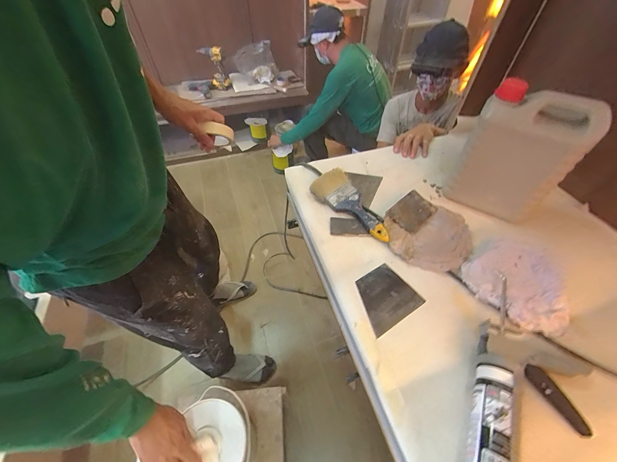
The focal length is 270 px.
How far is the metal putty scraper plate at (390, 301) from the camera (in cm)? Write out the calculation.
Opposite edges: (375, 337), (424, 299)
Real size across the view ≈ 11.0 cm
Size in pixels = sqrt((424 - 375)^2 + (337 - 299)^2) = 62 px
Depth = focal length * real size / size in pixels = 270 * 11.0 / 62 = 47.9 cm
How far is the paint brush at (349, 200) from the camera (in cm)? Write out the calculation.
Opposite edges: (329, 170), (387, 242)
Real size across the view ≈ 20.5 cm
Size in pixels = sqrt((387 - 329)^2 + (242 - 170)^2) = 92 px
Depth = focal length * real size / size in pixels = 270 * 20.5 / 92 = 60.2 cm
